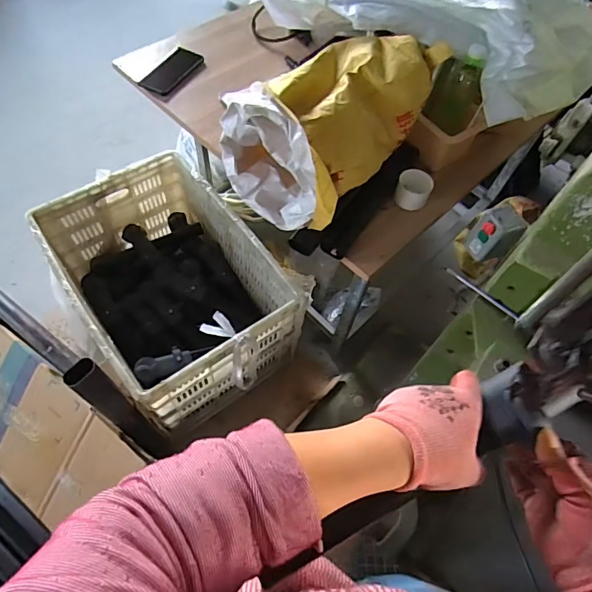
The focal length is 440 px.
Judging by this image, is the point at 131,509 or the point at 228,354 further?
the point at 228,354

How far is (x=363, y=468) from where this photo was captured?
0.996ft

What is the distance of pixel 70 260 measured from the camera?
1.411m

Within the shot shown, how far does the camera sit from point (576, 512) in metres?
0.347

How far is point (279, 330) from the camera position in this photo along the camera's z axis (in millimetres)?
1220

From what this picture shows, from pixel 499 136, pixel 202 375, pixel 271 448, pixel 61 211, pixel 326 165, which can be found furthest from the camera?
pixel 61 211

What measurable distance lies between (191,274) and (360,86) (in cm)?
84.3

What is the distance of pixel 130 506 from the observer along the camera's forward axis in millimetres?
250

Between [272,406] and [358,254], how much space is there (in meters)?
0.760

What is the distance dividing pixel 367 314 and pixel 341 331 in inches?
7.05

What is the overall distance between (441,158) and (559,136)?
0.902 feet

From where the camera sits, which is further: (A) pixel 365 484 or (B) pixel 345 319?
(B) pixel 345 319

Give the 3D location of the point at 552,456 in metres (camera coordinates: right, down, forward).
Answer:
(0.219, 0.138, 0.375)

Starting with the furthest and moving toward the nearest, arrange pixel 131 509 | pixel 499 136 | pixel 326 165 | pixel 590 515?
pixel 499 136 > pixel 326 165 > pixel 590 515 > pixel 131 509

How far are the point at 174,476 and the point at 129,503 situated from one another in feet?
0.096

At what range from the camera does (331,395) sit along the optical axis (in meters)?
1.333

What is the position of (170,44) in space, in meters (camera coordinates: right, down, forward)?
(-0.313, -0.626, 1.090)

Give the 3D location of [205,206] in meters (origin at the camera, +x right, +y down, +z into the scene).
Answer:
(-0.284, -0.281, 1.380)

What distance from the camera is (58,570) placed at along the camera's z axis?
21.2cm

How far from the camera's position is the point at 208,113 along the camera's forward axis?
0.970 metres

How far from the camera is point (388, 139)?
79.5 cm

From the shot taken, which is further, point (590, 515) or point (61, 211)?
point (61, 211)

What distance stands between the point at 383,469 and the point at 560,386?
0.160m
